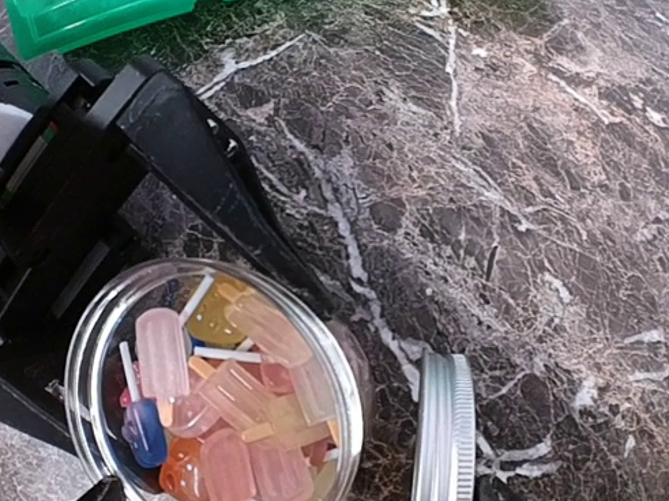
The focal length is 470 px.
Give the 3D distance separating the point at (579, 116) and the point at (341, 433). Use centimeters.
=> 20.4 cm
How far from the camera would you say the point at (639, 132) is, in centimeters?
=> 21.4 cm
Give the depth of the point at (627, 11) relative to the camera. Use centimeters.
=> 25.4 cm
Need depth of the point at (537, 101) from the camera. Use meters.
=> 0.224 m
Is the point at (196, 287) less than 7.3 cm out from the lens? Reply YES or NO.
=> NO
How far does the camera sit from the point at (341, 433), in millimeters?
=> 115 mm
